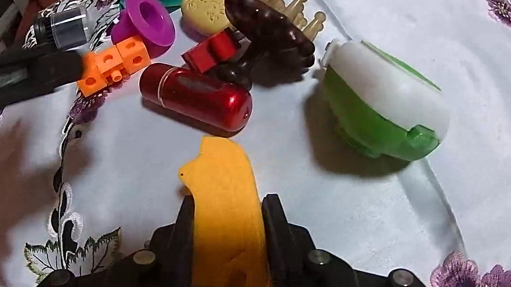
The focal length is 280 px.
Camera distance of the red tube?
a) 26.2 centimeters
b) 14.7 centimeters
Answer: b) 14.7 centimeters
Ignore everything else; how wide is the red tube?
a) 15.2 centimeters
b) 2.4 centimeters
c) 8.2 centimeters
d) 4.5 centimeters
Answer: b) 2.4 centimeters
